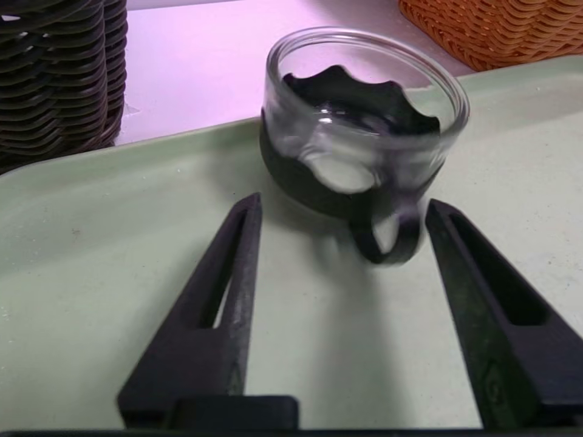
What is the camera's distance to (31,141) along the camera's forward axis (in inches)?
5.90

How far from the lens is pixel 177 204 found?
0.17 meters

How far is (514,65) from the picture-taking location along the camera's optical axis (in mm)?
249

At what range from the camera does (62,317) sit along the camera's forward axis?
0.14 meters

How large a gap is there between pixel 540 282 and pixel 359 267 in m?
0.08

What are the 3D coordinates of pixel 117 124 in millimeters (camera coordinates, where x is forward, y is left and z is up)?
(179, 78, 42)

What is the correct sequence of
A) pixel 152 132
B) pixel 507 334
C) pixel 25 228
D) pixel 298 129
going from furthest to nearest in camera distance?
pixel 152 132 → pixel 25 228 → pixel 298 129 → pixel 507 334

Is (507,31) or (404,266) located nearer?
(404,266)

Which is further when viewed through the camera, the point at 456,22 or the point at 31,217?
the point at 456,22

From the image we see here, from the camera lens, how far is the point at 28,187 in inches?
6.26

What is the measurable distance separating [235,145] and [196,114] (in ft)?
0.13

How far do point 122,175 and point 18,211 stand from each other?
4.1 centimetres

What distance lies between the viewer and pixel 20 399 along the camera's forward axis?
11.8 centimetres

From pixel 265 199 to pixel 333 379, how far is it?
80mm

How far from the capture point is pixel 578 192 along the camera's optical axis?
7.49 inches

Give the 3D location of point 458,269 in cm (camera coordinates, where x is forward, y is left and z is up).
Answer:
(9.7, -4.2, -1.3)

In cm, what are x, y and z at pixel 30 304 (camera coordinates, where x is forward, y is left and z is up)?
(13.7, 8.9, -3.0)

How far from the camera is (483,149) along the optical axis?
0.21 metres

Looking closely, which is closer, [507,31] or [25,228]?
[25,228]

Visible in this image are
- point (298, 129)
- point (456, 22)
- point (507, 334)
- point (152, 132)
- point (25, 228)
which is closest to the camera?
point (507, 334)

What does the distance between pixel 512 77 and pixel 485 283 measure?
0.699ft

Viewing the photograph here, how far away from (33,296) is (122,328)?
0.03 metres

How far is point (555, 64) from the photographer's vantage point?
250mm
